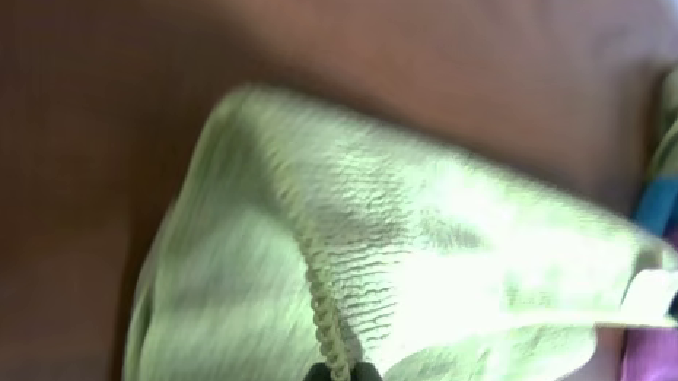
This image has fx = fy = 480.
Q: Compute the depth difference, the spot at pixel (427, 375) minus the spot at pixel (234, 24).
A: ~0.06 m
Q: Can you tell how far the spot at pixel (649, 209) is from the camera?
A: ~0.46 m
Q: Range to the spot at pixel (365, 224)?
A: ~0.15 m
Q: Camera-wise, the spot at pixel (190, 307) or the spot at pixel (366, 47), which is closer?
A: the spot at pixel (190, 307)
